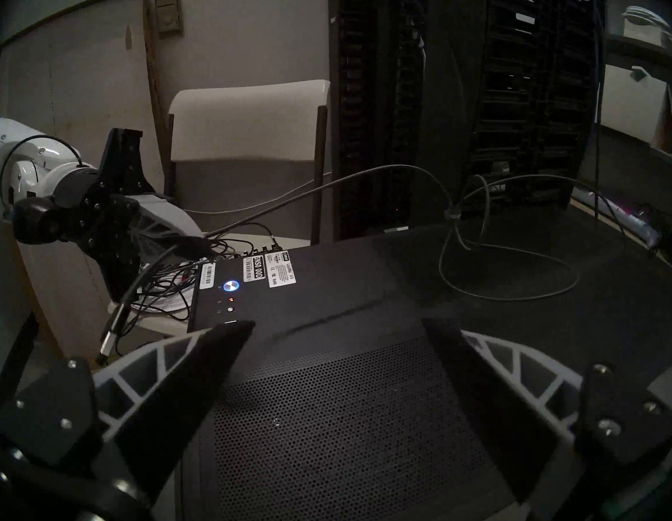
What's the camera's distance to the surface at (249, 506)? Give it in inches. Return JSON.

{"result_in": 6}

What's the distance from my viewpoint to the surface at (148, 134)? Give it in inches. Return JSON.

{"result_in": 31}

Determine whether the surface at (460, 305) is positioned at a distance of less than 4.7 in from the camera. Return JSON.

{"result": false}

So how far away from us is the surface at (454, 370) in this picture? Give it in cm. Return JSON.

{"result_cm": 9}

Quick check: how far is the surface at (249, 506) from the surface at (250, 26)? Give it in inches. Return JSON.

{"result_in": 46}

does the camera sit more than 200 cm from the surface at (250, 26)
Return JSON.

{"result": false}

